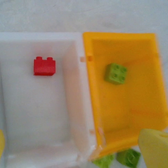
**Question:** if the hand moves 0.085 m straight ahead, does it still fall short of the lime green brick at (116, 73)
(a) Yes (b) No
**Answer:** a

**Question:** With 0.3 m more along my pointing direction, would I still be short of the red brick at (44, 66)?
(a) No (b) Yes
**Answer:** a

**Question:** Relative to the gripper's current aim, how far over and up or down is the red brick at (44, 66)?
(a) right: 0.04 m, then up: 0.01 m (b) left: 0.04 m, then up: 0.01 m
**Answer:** b

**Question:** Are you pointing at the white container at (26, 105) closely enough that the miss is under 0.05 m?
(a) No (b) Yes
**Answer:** a

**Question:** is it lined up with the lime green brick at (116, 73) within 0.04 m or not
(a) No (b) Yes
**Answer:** a

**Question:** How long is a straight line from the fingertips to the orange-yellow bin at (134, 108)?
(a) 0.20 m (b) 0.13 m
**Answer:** a

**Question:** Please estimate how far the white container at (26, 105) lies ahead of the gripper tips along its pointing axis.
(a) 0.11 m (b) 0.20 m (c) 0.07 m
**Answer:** a

